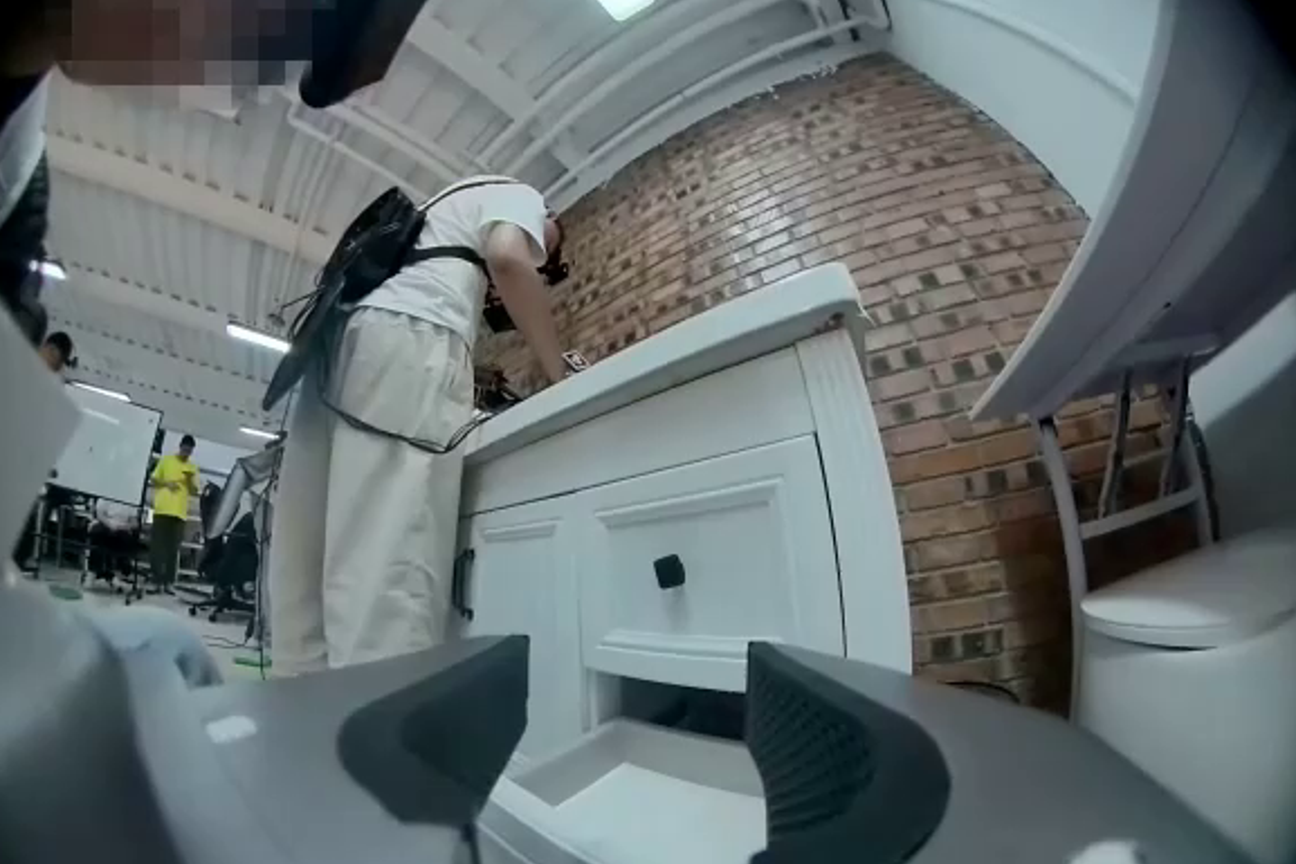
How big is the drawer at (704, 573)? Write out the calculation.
Real span ≈ 21.6 cm
Edges: (688, 464), (721, 688)
Span in the image = sqrt((721 - 688)^2 + (688 - 464)^2) = 226 px
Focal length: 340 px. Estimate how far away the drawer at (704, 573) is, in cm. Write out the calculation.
Depth = focal length * real span / span in the image = 340 * 21.6 / 226 = 32.5 cm
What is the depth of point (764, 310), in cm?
28.0
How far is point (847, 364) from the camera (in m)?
0.262
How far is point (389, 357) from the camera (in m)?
0.497
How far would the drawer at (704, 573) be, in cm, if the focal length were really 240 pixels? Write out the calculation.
Depth = focal length * real span / span in the image = 240 * 21.6 / 226 = 22.9 cm
